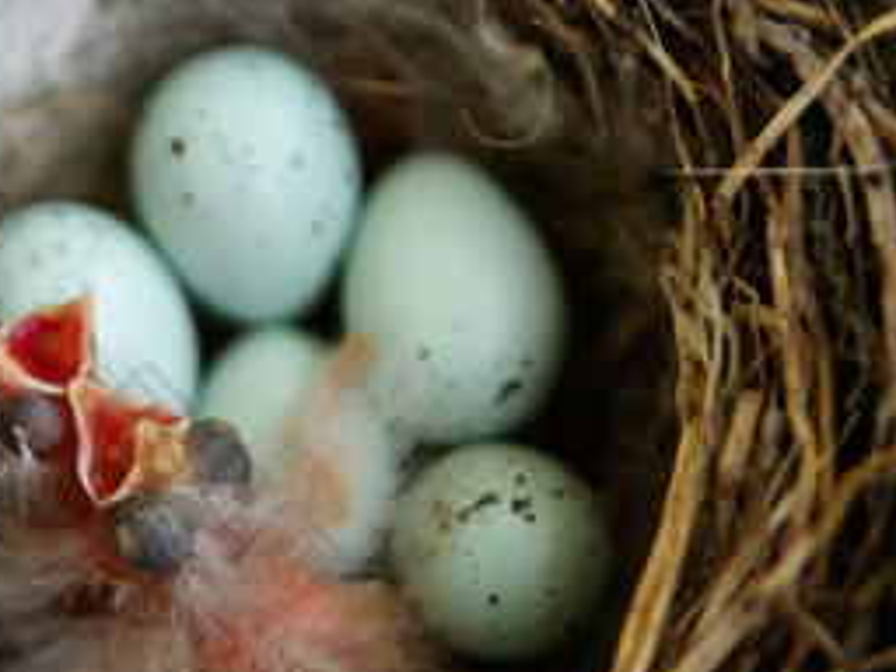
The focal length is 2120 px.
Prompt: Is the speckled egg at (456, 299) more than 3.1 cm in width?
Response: no

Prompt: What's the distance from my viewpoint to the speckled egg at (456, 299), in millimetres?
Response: 126 mm

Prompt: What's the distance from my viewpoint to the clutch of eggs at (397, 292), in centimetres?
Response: 12.7 cm

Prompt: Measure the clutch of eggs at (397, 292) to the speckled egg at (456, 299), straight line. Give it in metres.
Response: 0.004 m

